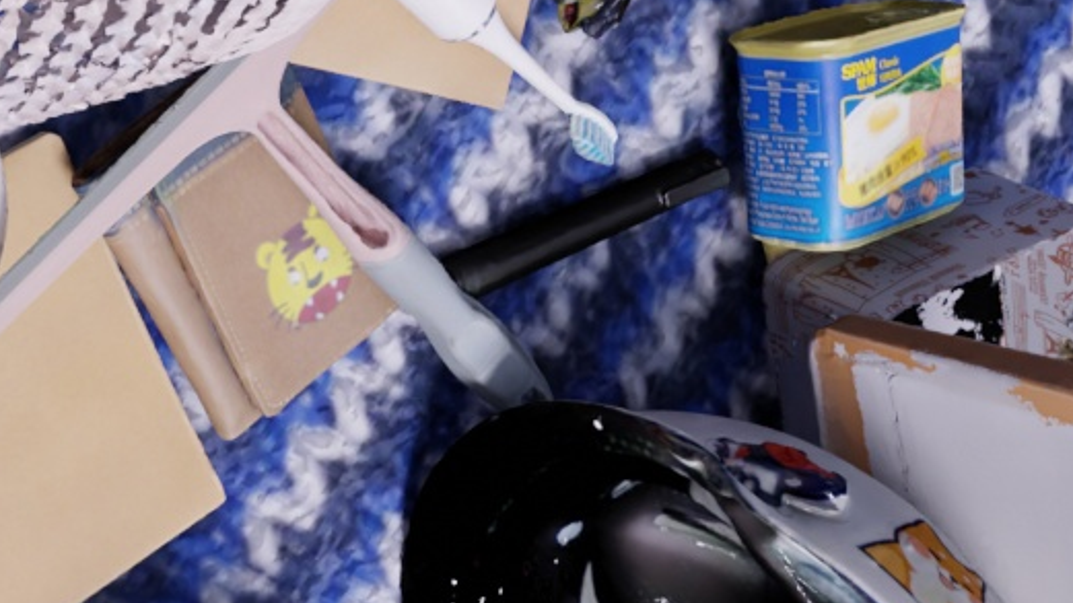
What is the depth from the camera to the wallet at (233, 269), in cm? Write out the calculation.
Edge pixels: (159, 186), (314, 381)
True span across the line of sight: about 8.6 cm
Span in pixels = sqrt((314 - 159)^2 + (381 - 186)^2) = 249 px
Focal length: about 1890 px
Depth = focal length * true span / span in pixels = 1890 * 8.6 / 249 = 65.3 cm
